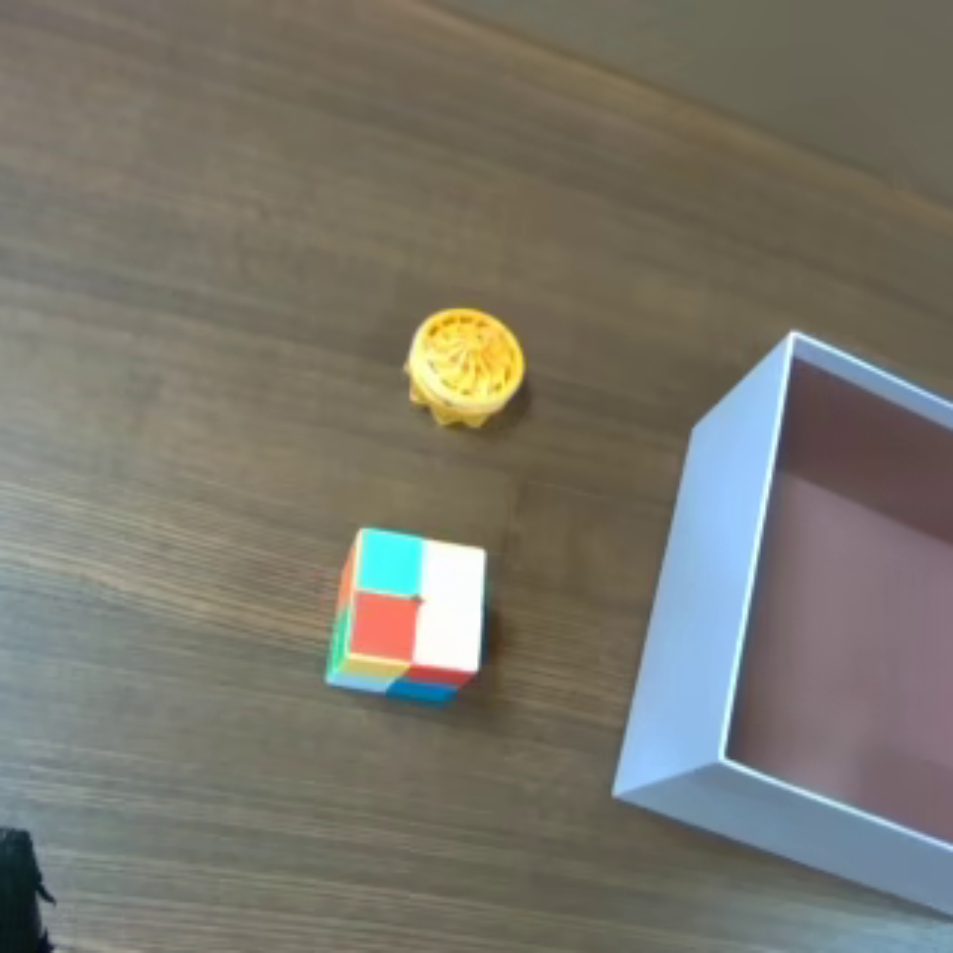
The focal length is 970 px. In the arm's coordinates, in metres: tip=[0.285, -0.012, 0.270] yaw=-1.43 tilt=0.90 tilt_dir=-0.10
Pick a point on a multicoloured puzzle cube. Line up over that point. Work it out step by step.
Multicoloured puzzle cube: pixel (408, 610)
Spot straight below the gripper: (271, 927)
Error right in the picture ≈ 0.034 m
Error up in the picture ≈ 0.108 m
Picture right, in the arm's axes = (cos(yaw), sin(yaw)) = (cos(-1.43), sin(-1.43)) = (0.140, -0.990)
Picture up, in the arm's axes = (-sin(yaw), cos(yaw)) = (0.990, 0.140)
Move = error right * picture right + error up * picture up = 0.034 * (0.140, -0.990) + 0.108 * (0.990, 0.140) = (0.112, -0.019) m
Goal = tip + move = (0.285, -0.012) + (0.112, -0.019) = (0.397, -0.031) m
Distance to move = sqrt(0.112^2 + (-0.019)^2) = 0.114 m
Already lined up (within 0.02 m)? 0.114 >= 0.02, so no
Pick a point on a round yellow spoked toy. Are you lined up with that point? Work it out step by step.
Round yellow spoked toy: pixel (467, 357)
Spot straight below the gripper: (271, 927)
Error right in the picture ≈ 0.059 m
Error up in the picture ≈ 0.239 m
Picture right, in the arm's axes = (cos(yaw), sin(yaw)) = (cos(-1.43), sin(-1.43)) = (0.140, -0.990)
Picture up, in the arm's axes = (-sin(yaw), cos(yaw)) = (0.990, 0.140)
Move = error right * picture right + error up * picture up = 0.059 * (0.140, -0.990) + 0.239 * (0.990, 0.140) = (0.245, -0.025) m
Goal = tip + move = (0.285, -0.012) + (0.245, -0.025) = (0.530, -0.037) m
Distance to move = sqrt(0.245^2 + (-0.025)^2) = 0.246 m
Lined up (within 0.02 m)? 0.246 >= 0.02, so no
